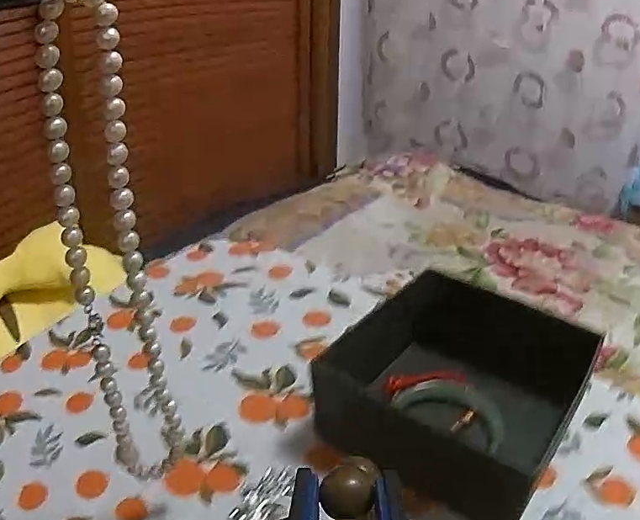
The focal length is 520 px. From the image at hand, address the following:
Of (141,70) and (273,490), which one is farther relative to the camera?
(141,70)

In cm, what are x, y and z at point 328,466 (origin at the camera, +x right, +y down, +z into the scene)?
(0.4, 11.4, 27.1)

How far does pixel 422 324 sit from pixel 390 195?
101.2cm

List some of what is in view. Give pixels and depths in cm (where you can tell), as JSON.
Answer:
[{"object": "open black box", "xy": [417, 449], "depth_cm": 23.6}, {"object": "yellow plush toy", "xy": [13, 298], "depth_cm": 62.7}, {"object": "green bangle", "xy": [442, 403]}, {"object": "pearl necklace", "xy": [126, 220]}]

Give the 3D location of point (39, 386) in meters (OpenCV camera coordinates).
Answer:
(-0.210, 0.085, 0.338)

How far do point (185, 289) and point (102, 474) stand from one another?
0.670 feet

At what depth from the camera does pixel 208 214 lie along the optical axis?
3.798 feet

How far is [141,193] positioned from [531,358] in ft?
2.965

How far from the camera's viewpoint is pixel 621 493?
23.5 cm

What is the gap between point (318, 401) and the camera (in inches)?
10.69

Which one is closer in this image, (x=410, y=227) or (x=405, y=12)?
(x=410, y=227)

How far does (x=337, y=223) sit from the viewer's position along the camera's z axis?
1150 mm

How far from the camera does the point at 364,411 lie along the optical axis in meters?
0.249

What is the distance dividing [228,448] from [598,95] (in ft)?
6.521

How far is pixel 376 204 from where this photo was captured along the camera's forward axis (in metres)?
1.278

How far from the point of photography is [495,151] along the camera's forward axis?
207.6 cm

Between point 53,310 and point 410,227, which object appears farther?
point 410,227

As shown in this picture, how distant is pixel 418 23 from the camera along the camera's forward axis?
204.7 centimetres
